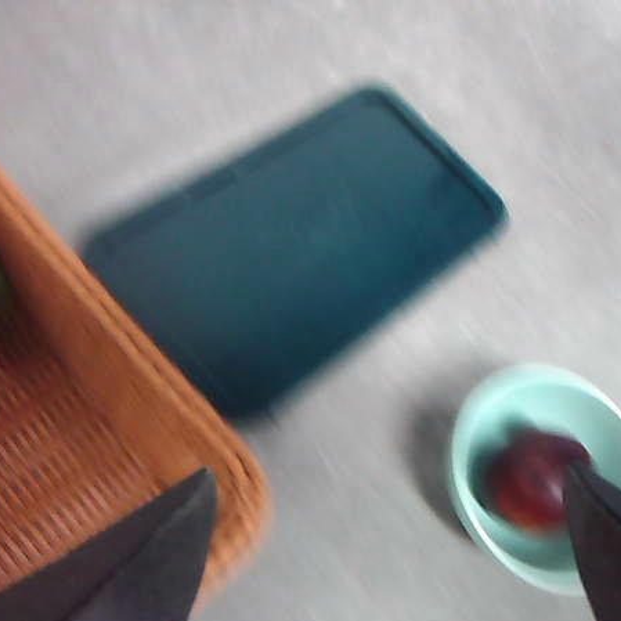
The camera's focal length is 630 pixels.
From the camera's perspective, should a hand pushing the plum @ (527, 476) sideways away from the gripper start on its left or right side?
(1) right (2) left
(2) left
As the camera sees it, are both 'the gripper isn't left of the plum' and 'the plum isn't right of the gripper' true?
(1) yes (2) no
(2) no
